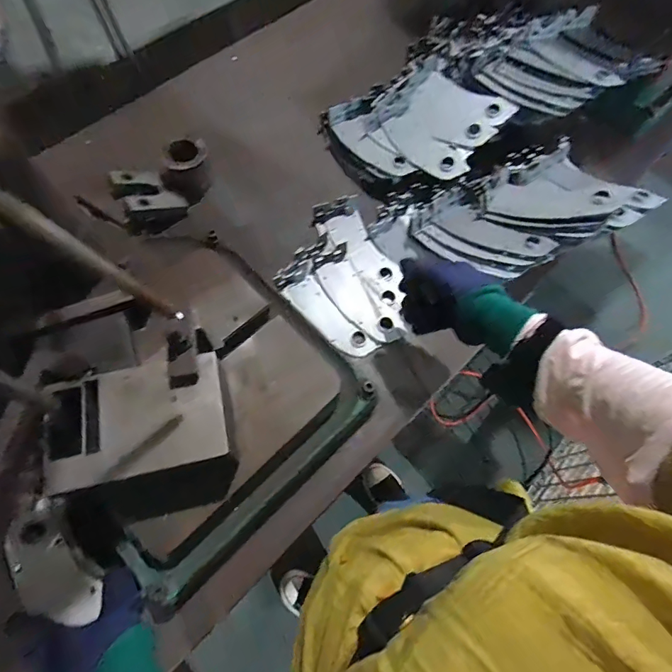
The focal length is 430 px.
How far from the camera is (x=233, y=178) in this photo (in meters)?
0.851

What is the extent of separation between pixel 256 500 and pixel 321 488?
11.7cm

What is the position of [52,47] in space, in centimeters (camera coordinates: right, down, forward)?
(-66.3, -67.5, 100.5)

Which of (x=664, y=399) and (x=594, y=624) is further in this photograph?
(x=664, y=399)

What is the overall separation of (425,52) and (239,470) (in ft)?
2.673

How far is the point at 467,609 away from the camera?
0.721 ft

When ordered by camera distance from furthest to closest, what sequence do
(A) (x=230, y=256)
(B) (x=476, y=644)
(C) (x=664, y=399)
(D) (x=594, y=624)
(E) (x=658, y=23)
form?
(E) (x=658, y=23) > (A) (x=230, y=256) > (C) (x=664, y=399) > (B) (x=476, y=644) > (D) (x=594, y=624)

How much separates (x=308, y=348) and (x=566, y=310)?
164.0 cm

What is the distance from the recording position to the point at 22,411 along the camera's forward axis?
1.460 ft

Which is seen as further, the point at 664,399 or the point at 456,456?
the point at 456,456

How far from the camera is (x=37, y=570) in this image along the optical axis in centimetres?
47.3

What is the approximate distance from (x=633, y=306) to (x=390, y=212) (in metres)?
1.446

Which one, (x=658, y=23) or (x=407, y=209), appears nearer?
(x=407, y=209)

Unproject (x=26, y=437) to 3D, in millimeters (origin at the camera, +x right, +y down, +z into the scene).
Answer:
(-317, 103, 444)

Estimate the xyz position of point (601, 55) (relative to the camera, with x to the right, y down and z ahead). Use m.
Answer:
(0.471, -0.498, 0.762)

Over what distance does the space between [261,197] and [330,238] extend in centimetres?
19.7

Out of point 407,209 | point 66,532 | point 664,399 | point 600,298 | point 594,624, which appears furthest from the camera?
point 600,298

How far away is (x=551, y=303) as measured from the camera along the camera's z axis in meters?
1.882

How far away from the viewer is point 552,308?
190.0cm

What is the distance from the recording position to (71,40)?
102.5cm

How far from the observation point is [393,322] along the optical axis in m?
0.662

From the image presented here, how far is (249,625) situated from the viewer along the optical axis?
109.8 cm

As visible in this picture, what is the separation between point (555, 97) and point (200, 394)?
75.7 centimetres
